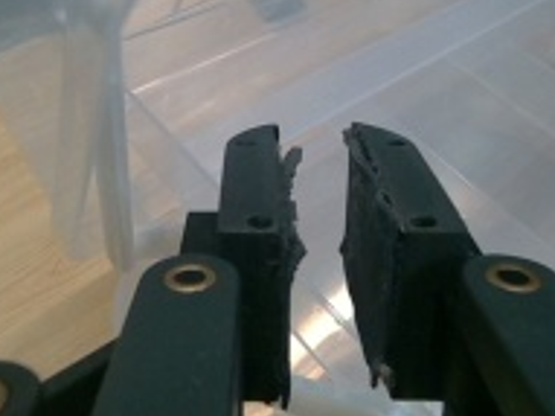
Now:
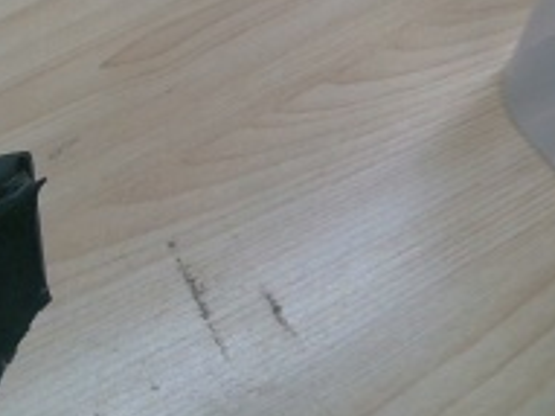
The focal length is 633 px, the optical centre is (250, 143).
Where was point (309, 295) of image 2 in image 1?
out of view
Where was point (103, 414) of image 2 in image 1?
out of view
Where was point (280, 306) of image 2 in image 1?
out of view
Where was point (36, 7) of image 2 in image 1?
out of view
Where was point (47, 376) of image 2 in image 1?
out of view
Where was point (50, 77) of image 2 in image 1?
out of view
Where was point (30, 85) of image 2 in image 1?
out of view
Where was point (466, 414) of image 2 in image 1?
out of view
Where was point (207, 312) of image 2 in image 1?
out of view
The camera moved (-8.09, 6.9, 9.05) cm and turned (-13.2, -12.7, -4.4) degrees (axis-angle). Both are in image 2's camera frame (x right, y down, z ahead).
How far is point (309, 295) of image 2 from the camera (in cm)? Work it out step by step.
Same point in image 1: out of view, so can't triangulate
Depth ≈ 20.7 cm
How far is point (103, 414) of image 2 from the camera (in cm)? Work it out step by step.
Same point in image 1: out of view, so can't triangulate
Depth ≈ 19.3 cm
